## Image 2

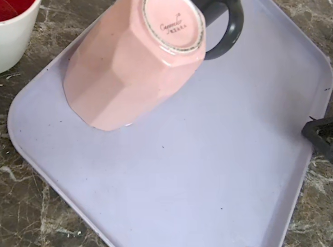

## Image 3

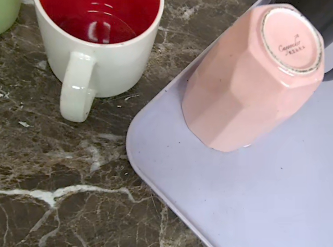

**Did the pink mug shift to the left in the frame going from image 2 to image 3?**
No

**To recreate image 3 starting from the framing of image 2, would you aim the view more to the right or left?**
Left

